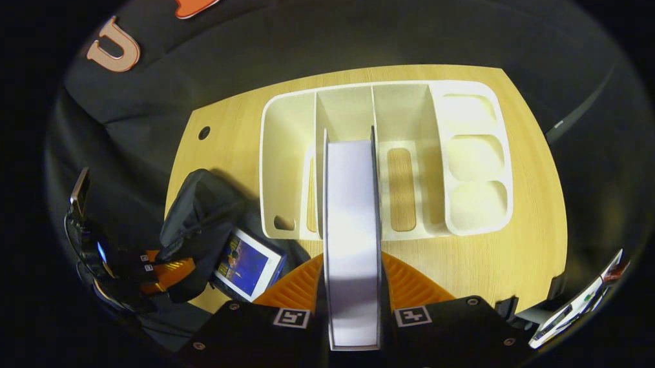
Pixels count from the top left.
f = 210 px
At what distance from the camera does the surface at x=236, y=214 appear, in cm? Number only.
41.2
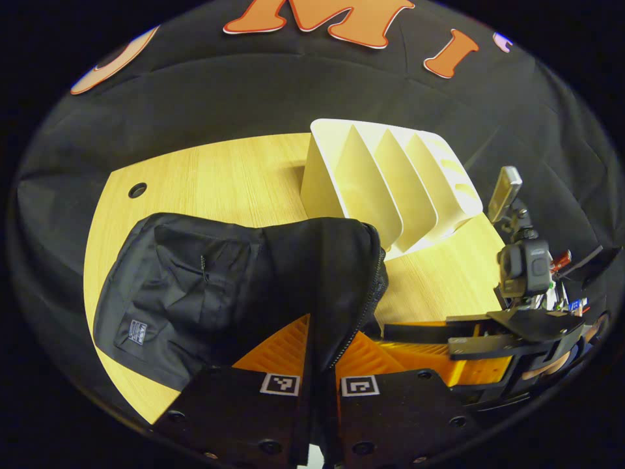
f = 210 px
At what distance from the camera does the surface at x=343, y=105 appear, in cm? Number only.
53.6
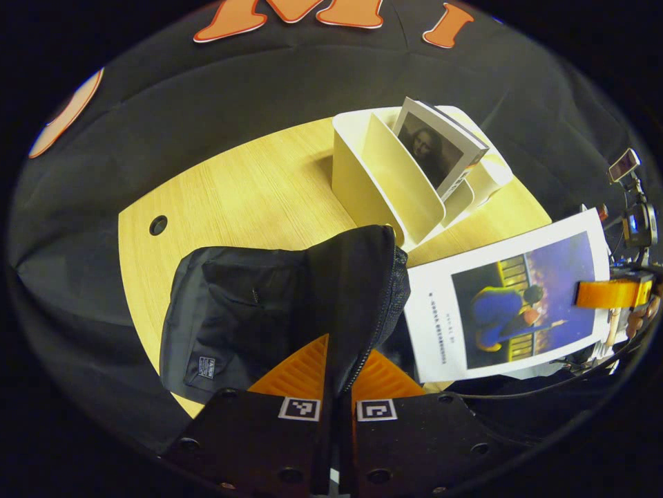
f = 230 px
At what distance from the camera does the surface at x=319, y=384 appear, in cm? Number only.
8.5
